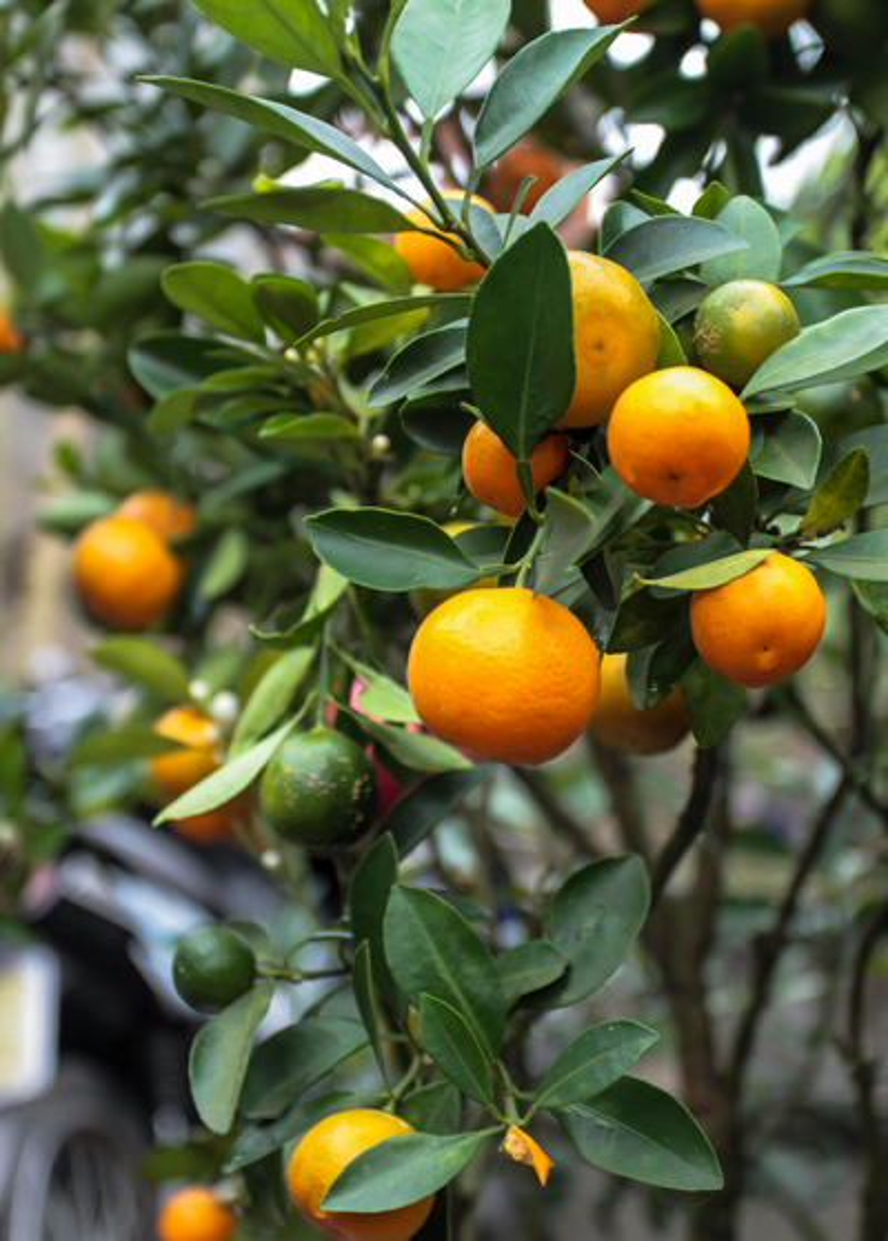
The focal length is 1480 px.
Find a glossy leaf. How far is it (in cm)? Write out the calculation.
Location: (389, 549)
Opposite edges: (307, 529), (478, 571)
Size in the image = sqrt((478 - 307)**2 + (571 - 529)**2) = 176 px
True size ~ 4.6 cm
Distance = focal length * true size / size in the image = 1480 * 4.6 / 176 = 38.7 cm
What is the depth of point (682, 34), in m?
0.609
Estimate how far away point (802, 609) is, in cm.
36.9
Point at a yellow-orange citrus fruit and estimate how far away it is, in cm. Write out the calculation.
Location: (505, 676)
Opposite edges: (411, 647), (593, 704)
Size in the image = sqrt((593 - 411)**2 + (704 - 647)**2) = 191 px
True size ~ 4.9 cm
Distance = focal length * true size / size in the image = 1480 * 4.9 / 191 = 38.0 cm
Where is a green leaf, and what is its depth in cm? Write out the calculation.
Location: (280, 123)
Opposite edges: (143, 78), (407, 196)
Size in the image = sqrt((407 - 143)**2 + (196 - 78)**2) = 289 px
True size ~ 7.3 cm
Distance = focal length * true size / size in the image = 1480 * 7.3 / 289 = 37.4 cm
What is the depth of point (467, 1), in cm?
41.8
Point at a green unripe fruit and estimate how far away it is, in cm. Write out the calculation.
Location: (320, 791)
Opposite edges: (303, 733), (336, 846)
Size in the image = sqrt((336 - 303)**2 + (846 - 733)**2) = 118 px
True size ~ 3.6 cm
Distance = focal length * true size / size in the image = 1480 * 3.6 / 118 = 45.2 cm
